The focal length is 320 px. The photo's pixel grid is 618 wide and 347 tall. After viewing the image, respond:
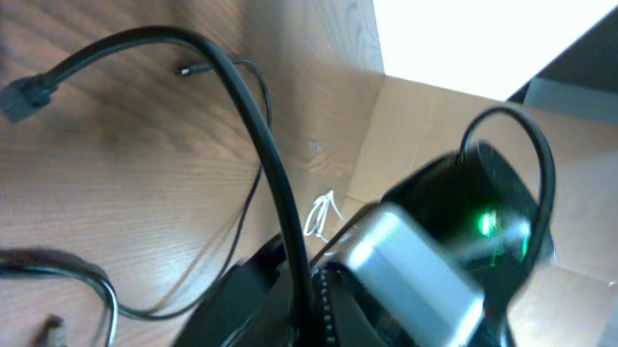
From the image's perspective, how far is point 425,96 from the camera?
989mm

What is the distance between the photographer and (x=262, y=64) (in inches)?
12.27

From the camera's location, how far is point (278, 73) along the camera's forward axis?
348 millimetres

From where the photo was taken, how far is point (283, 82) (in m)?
0.367

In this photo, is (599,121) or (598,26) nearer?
(598,26)

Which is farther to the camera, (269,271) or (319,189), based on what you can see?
(319,189)

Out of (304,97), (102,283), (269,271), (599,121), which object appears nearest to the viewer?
(269,271)

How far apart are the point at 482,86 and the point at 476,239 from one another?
87.6 centimetres

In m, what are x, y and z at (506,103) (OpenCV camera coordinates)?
(0.583, -0.206, 0.934)

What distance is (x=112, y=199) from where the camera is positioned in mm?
198

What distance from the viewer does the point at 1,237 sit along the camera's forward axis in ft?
0.481

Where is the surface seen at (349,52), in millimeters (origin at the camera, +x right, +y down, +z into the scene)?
(74, -220, 580)

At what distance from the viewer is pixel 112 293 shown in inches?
8.64

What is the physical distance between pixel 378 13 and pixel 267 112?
1.517ft

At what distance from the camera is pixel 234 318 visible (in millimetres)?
122

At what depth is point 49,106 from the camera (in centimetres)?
14.8

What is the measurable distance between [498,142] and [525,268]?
2.844 ft

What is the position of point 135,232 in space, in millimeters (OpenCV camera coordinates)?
(-122, 42, 224)

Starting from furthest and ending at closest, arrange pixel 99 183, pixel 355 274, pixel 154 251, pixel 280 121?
pixel 280 121
pixel 154 251
pixel 99 183
pixel 355 274

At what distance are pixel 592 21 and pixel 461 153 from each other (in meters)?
0.563

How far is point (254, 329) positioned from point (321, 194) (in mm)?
661

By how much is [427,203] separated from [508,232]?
4.0 cm
